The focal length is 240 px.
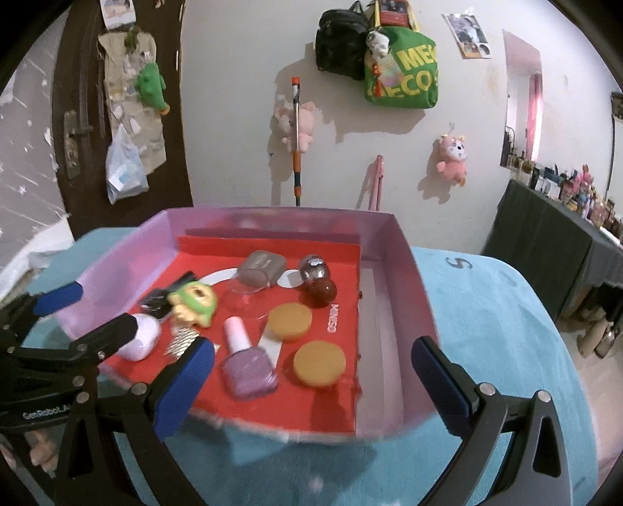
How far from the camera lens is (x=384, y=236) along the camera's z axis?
0.276 m

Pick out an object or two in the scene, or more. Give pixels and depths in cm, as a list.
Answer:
- pale plastered wall [241,116]: 98.7 cm

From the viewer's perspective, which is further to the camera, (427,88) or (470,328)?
(427,88)

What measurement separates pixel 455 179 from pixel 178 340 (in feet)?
3.972

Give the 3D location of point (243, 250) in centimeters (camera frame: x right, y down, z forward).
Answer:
(-8.9, -2.5, 29.9)

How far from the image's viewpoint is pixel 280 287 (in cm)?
26.0

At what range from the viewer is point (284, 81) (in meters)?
0.863

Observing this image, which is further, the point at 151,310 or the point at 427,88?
the point at 427,88

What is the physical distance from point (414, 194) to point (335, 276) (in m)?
1.050

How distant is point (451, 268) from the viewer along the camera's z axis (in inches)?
11.49

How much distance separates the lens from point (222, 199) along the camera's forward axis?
4.193 feet

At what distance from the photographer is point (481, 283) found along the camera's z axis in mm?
261

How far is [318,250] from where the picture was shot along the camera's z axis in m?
0.285

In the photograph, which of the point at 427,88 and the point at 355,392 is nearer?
the point at 355,392

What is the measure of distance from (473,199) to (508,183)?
0.264 meters

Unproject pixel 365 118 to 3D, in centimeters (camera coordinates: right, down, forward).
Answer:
(25.0, -70.4, 92.7)

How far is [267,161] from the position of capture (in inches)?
44.10

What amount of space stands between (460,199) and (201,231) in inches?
49.56
